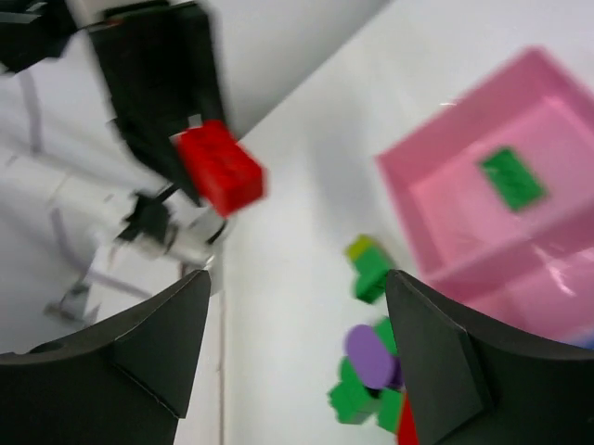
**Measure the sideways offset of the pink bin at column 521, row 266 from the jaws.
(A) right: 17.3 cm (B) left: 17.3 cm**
(A) right: 17.3 cm

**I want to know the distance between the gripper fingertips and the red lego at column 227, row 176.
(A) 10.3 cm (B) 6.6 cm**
(A) 10.3 cm

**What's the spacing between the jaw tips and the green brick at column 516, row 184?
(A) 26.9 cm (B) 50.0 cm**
(A) 26.9 cm

